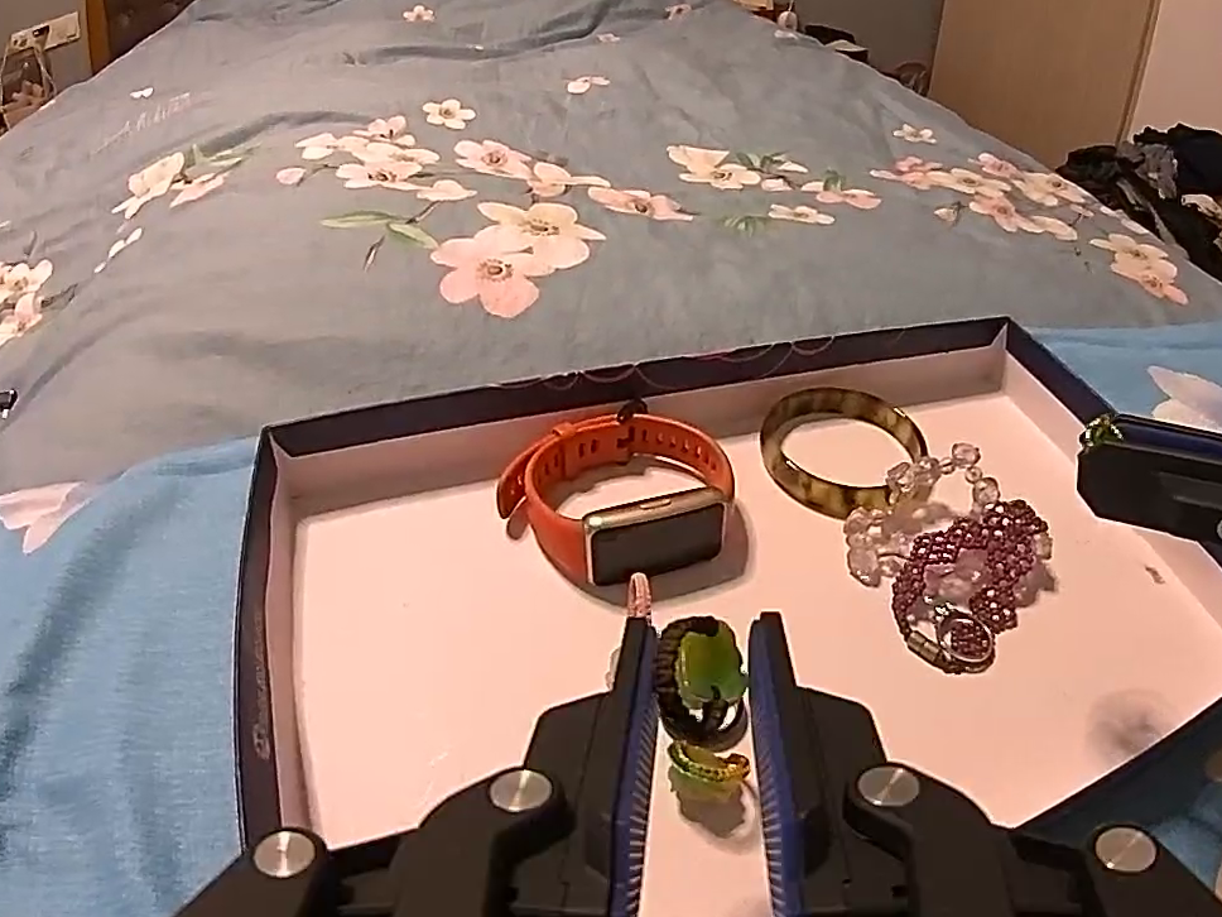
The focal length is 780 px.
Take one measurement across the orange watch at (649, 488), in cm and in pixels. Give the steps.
Actual span ≈ 6.7 cm
Opposite edges: (527, 519), (731, 468)
Span in the image = √((731 − 527)² + (519 − 468)²) = 210 px
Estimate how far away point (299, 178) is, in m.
0.532
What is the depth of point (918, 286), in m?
0.566
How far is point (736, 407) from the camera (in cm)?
28.5
